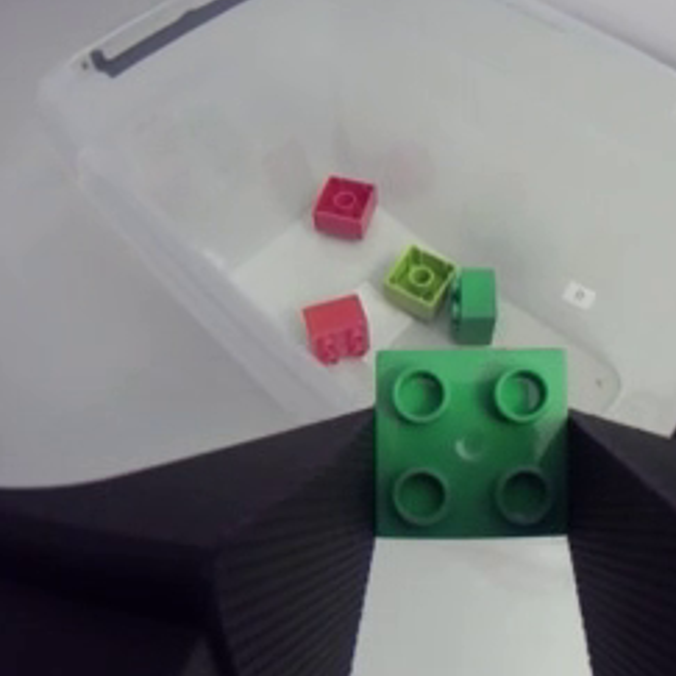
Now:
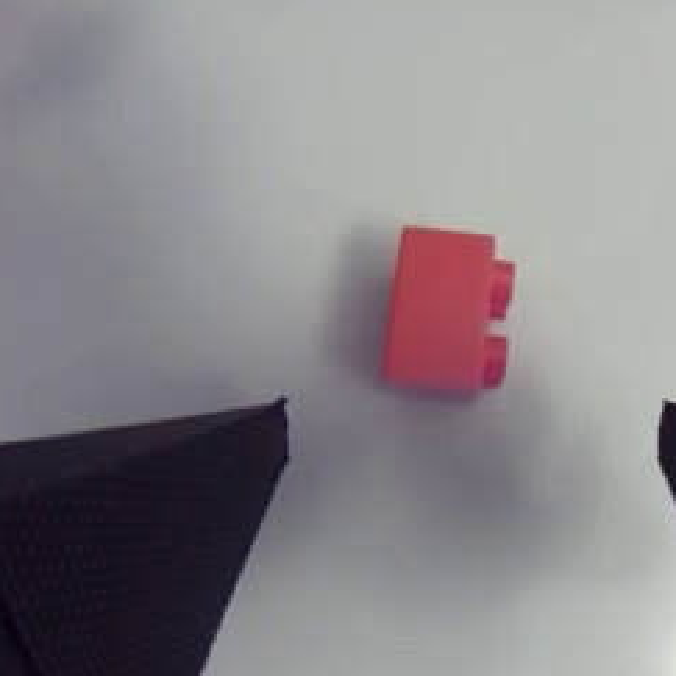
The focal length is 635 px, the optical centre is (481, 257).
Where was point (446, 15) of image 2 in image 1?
hidden
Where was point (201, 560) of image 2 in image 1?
on the gripper
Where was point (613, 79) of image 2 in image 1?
[408, 624]
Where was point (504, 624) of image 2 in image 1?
out of view
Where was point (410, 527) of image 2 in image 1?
out of view
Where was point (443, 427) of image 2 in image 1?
out of view
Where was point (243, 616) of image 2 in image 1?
out of view
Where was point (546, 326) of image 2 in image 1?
out of view
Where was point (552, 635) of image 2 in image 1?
out of view
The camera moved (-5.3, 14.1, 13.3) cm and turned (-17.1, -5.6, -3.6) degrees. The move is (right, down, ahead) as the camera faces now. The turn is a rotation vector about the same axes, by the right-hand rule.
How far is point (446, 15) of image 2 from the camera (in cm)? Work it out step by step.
Same point in image 1: hidden, so can't triangulate
Estimated depth ≈ 18.2 cm
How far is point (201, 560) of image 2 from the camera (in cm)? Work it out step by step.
Same point in image 1: it moves with the camera, so can't triangulate
Estimated depth ≈ 7.1 cm
